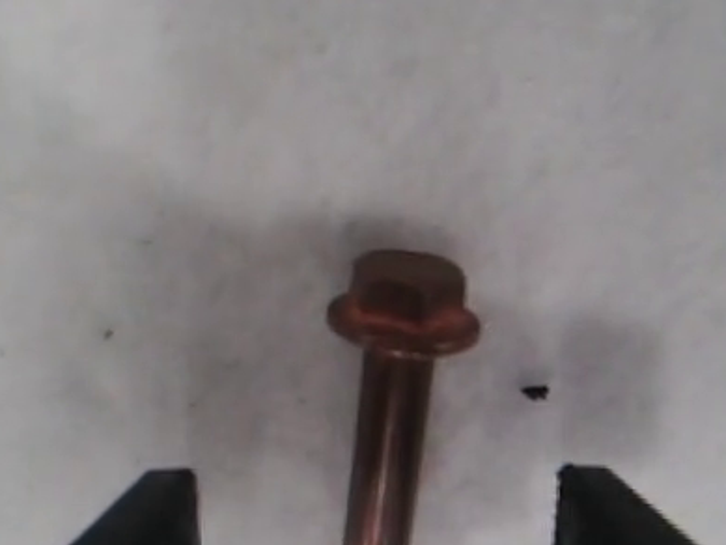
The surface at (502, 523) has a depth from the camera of 146 millimetres.
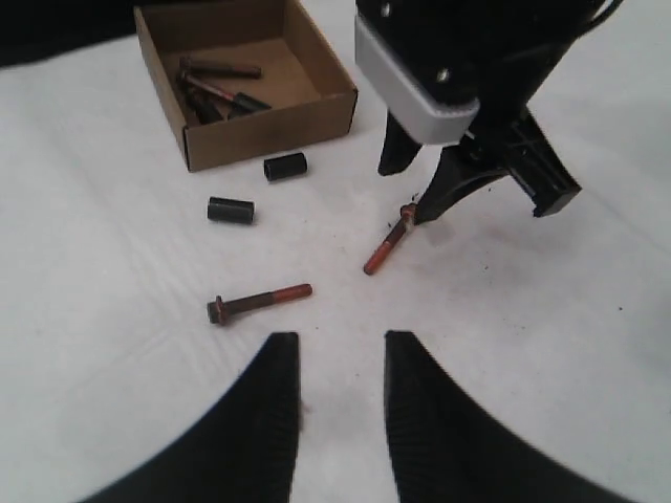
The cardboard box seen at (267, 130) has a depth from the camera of 426 millimetres.
